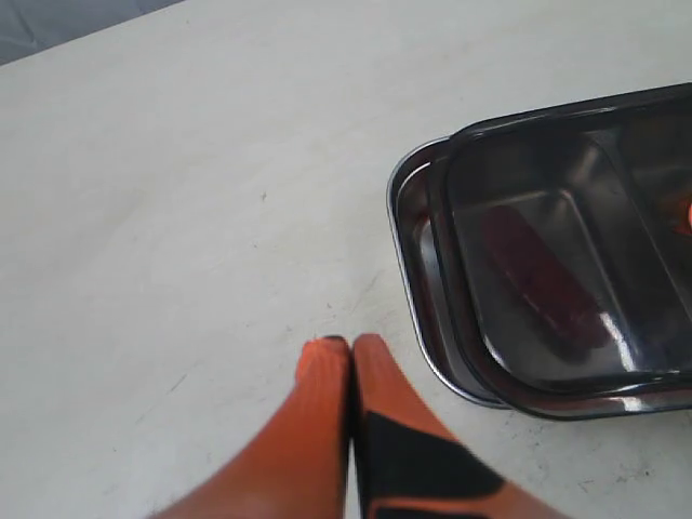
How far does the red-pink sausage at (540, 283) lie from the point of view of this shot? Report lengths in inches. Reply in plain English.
The range from the camera to the red-pink sausage at (540, 283) is 12 in.
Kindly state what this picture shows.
The picture shows orange and black gripper fingers above a pale surface, beside a shiny, dark-rimmed metal container with an elongated reddish object in it.
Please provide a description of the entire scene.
A shiny metal container with a dark rim stands on a pale surface at the right of the view, partly cut off by the edge of the photo. An elongated reddish object is visible within it, and part of an orange-red object appears at the far right. Blurred orange and black gripper fingers extend into view from the bottom.
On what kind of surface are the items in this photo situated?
The items are on a pale, off-white surface with small marks on it.
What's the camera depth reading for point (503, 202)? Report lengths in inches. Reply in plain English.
As far as I can tell, point (503, 202) is 13 in from the camera.
